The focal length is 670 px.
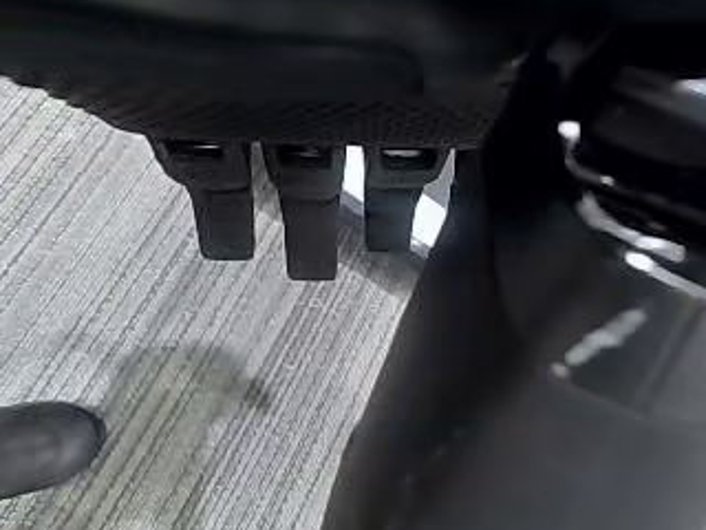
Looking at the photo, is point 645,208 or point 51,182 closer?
point 645,208

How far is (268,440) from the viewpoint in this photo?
2.068 feet

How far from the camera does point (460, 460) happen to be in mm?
61

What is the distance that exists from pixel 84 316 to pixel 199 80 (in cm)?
57.4

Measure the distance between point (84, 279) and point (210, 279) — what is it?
0.108m

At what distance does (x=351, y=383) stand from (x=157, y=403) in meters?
0.187

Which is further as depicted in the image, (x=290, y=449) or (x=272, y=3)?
(x=290, y=449)

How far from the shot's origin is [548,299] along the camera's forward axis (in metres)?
0.054

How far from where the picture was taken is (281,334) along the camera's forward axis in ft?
2.149

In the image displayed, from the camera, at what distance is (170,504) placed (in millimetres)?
588

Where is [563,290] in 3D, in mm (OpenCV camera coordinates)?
(17, 2, 53)

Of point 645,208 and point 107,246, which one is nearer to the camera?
point 645,208

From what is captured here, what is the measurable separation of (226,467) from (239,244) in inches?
19.23

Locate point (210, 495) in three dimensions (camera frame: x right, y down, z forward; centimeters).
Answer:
(-12.7, 20.5, 60.1)

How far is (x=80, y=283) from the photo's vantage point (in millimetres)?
594

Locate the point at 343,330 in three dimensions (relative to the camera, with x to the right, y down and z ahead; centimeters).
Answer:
(-1.1, 6.6, 68.2)

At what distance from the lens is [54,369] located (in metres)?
0.573

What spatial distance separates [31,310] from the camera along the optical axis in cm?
57.5

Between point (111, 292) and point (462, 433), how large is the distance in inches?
23.07

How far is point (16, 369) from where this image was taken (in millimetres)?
563

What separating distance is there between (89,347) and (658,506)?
0.589 meters
